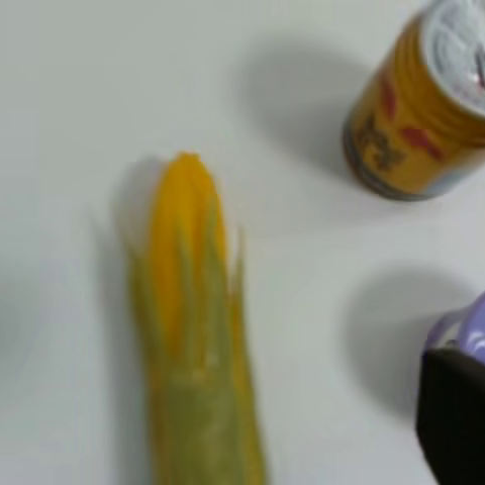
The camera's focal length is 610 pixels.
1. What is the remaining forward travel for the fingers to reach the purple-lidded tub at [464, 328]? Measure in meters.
0.083 m
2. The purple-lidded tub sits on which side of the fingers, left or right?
right
